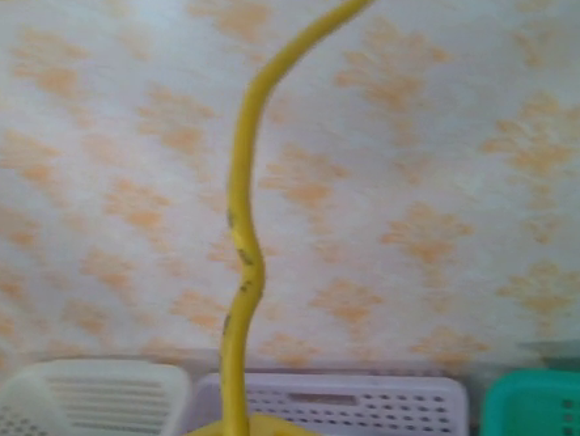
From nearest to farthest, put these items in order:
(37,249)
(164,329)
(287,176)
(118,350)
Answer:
(287,176) < (37,249) < (164,329) < (118,350)

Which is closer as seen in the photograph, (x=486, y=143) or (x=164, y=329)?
(x=486, y=143)

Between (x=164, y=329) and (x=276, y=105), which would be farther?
(x=164, y=329)

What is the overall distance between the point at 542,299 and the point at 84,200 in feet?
1.180

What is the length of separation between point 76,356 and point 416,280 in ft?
1.357

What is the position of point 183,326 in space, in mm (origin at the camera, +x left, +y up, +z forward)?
(105, -108, 495)

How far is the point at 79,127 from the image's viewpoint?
0.365 metres

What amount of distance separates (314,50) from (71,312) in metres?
0.386

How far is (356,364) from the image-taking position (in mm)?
471

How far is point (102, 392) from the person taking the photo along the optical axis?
21.51 inches

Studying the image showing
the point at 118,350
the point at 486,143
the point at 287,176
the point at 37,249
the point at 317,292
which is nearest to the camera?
the point at 486,143

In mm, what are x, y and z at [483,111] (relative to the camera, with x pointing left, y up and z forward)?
(-108, 59, 299)

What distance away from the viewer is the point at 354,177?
13.57 inches

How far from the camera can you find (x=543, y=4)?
0.259 metres

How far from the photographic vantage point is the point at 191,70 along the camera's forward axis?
0.319 m

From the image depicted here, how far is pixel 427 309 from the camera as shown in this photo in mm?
409

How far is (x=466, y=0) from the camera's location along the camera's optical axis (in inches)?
10.43

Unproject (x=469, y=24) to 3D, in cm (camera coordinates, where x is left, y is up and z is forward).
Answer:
(-9.0, 9.8, 27.2)

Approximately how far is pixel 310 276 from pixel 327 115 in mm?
144

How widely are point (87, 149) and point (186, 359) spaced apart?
25.7cm

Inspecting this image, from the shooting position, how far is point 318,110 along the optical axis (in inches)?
12.56

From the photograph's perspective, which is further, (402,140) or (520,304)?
(520,304)

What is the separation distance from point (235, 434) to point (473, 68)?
26.6 cm
